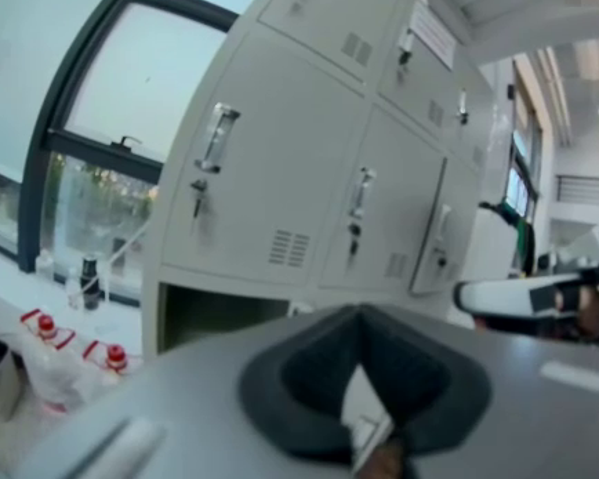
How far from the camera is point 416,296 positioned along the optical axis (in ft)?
1.84

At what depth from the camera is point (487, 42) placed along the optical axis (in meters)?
0.68

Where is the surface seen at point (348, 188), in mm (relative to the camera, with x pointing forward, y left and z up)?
(403, -97, 102)

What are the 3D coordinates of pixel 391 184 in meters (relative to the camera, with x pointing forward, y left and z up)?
(0.435, -0.209, 0.125)

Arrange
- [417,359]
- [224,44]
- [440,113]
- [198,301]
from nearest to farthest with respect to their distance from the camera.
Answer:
[417,359], [224,44], [440,113], [198,301]

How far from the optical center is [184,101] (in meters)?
0.83

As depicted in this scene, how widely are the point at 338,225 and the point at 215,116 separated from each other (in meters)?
0.30

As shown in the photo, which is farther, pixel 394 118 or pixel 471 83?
pixel 471 83

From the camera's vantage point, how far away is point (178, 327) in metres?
0.53

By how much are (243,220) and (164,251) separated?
5.46 inches

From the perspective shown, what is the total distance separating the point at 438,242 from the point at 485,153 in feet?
1.50

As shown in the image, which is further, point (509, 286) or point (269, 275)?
point (269, 275)

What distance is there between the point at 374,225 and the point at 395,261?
126 millimetres

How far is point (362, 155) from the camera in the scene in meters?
0.39

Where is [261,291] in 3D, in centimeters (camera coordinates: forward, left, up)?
(40.1, 7.1, -9.7)

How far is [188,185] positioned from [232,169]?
2.91 inches

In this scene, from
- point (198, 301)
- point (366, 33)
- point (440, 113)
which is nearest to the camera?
point (366, 33)

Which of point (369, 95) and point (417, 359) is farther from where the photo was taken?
point (369, 95)

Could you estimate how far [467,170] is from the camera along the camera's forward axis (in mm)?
522

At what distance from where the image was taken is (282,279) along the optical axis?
1.339 ft

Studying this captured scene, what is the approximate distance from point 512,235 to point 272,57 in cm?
118.6

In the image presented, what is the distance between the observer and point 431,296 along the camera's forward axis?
59.4 centimetres

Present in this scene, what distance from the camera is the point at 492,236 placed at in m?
0.60
